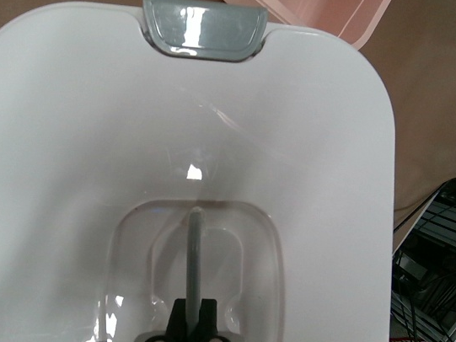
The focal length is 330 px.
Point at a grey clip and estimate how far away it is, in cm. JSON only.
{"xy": [205, 28], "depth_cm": 16.2}
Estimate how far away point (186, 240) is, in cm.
18.5
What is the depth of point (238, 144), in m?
0.182
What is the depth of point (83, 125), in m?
0.168
